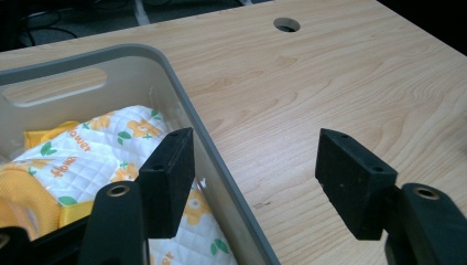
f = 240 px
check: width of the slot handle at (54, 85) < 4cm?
Yes.
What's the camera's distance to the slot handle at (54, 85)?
Roughly 8.6in.
